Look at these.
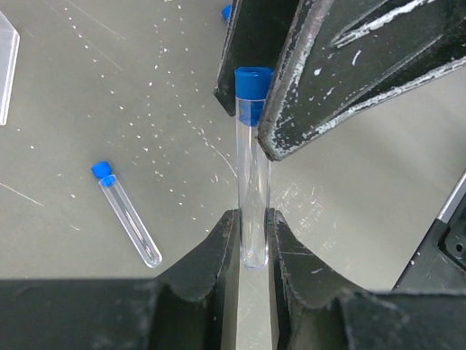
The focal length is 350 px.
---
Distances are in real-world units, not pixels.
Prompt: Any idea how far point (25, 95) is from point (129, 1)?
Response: approx. 11.5 cm

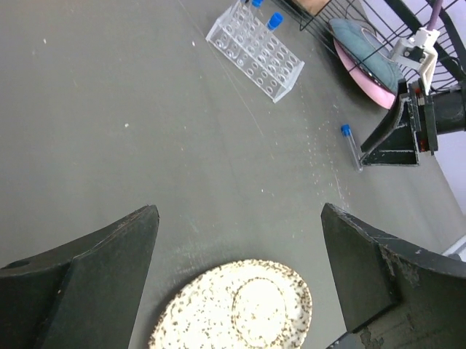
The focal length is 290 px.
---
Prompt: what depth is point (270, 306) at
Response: approx. 29.1 cm

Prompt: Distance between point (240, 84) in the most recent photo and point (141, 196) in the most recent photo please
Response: approx. 21.4 cm

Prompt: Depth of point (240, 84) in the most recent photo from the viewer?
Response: approx. 39.0 cm

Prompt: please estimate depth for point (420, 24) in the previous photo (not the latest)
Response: approx. 9.5 cm

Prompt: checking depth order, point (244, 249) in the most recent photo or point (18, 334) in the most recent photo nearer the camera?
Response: point (18, 334) in the most recent photo

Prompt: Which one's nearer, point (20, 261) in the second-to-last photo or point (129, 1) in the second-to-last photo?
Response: point (20, 261) in the second-to-last photo

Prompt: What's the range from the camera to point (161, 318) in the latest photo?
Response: approx. 22.8 cm

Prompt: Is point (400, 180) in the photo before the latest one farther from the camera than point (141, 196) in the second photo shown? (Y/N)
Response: Y

